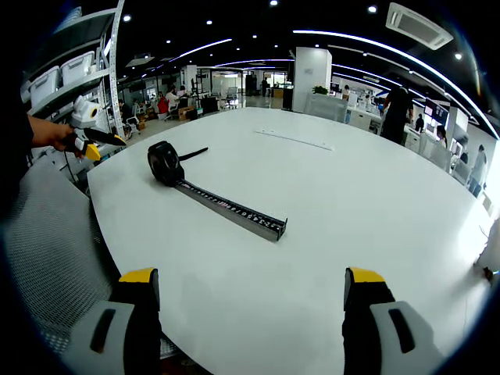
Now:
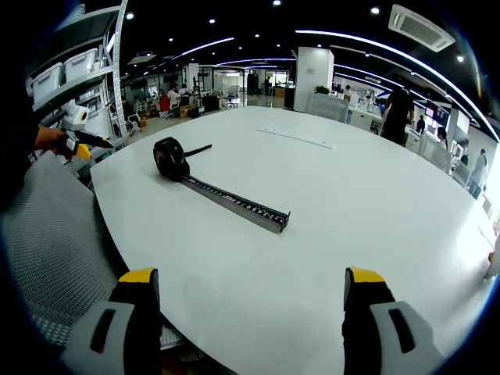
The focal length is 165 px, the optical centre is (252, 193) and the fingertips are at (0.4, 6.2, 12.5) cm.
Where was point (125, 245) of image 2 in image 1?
[119, 252]
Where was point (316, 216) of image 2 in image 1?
[315, 222]
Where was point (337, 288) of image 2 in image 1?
[336, 290]
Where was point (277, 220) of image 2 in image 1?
[273, 227]
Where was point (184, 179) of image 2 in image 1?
[179, 184]
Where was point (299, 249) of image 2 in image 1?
[297, 257]
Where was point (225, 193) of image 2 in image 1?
[220, 199]
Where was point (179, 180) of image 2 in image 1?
[173, 185]
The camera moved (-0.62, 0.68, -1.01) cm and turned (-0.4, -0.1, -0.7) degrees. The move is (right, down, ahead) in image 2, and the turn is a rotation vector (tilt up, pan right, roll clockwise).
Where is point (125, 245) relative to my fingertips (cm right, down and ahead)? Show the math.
Match in image 1: (119, 252)
Lens distortion: too large to triangulate
Depth ≈ 19.0 cm
Right of the camera ≈ -19.7 cm
Down from the camera ≈ 8.1 cm
From the fingertips = (right, down, depth) − fingertips = (-19.7, 8.1, 19.0) − (0.4, 6.2, 12.5) = (-20.1, 1.9, 6.5) cm
Between the fingers? no
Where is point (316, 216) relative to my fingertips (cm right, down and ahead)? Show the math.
Match in image 1: (315, 222)
Lens distortion: small
With the camera's turn undone = (315, 222) rotated by (0.4, 0.1, 0.7) degrees = (315, 222)
Shift in y = 222 − 216 = 6 px, too small to triangulate
Depth ≈ 25.1 cm
Right of the camera ≈ 10.3 cm
Down from the camera ≈ 3.8 cm
From the fingertips = (right, down, depth) − fingertips = (10.3, 3.8, 25.1) − (0.4, 6.2, 12.5) = (9.9, -2.4, 12.6) cm
Between the fingers? no
